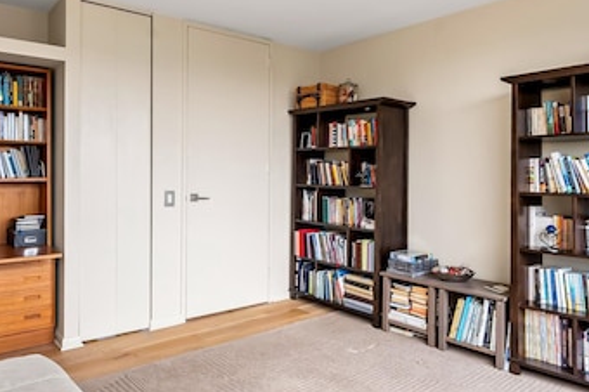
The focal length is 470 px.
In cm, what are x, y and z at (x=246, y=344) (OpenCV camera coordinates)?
(-34, 109, 345)

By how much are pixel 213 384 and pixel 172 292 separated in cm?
136

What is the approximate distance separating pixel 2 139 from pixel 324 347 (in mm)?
2746

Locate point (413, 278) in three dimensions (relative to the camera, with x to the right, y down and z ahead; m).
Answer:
(0.91, 0.63, 3.52)

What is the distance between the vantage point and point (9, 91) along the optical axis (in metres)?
3.62

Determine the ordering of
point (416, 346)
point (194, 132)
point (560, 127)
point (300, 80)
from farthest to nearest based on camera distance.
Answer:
point (300, 80), point (194, 132), point (416, 346), point (560, 127)

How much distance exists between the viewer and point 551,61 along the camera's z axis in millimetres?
3120

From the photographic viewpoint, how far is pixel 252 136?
4494mm

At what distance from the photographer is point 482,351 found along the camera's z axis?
3083mm

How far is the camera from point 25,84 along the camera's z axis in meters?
3.68

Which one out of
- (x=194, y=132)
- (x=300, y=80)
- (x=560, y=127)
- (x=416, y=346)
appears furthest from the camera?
(x=300, y=80)

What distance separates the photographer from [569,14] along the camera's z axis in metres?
3.05

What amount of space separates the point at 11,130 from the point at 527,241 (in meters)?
3.70

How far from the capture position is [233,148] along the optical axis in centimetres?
436

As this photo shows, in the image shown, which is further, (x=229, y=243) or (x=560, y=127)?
(x=229, y=243)

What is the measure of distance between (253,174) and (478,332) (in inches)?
95.5

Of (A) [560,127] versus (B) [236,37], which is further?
(B) [236,37]

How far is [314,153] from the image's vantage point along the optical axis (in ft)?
15.8

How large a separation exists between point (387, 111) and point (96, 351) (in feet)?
9.39

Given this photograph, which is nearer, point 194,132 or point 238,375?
point 238,375

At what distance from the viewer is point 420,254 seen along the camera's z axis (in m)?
3.78

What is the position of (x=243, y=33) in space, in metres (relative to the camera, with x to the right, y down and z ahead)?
(-0.44, -1.45, 4.40)

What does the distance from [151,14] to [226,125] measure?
3.40ft
